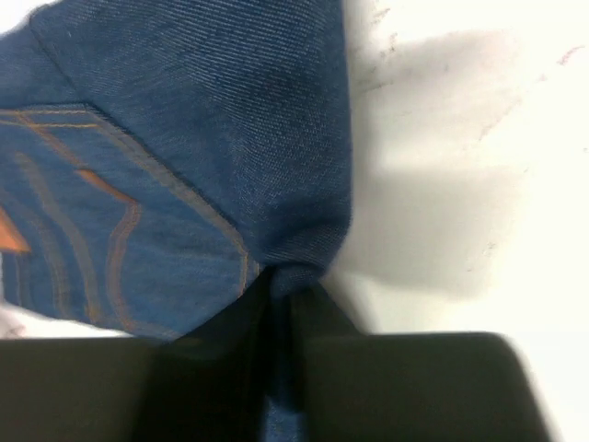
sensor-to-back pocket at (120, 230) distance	19.5 cm
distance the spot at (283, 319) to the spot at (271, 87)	6.7 cm
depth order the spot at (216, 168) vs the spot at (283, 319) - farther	the spot at (216, 168)
